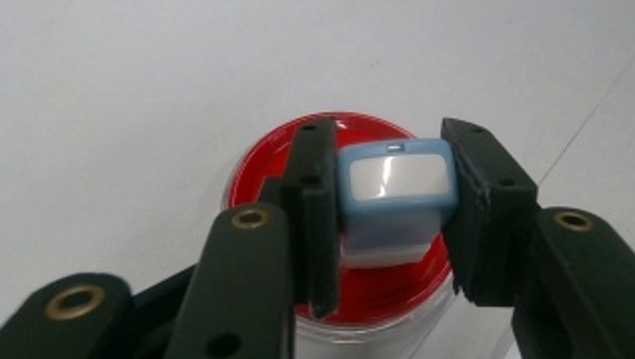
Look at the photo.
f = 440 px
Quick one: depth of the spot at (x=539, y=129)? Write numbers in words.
Eighteen centimetres.

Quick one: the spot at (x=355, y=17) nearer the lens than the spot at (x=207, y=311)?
No.

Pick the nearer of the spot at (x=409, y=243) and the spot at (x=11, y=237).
The spot at (x=409, y=243).

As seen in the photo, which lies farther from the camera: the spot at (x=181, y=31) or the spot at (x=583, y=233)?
The spot at (x=181, y=31).

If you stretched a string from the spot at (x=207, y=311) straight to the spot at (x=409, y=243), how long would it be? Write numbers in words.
Six centimetres.

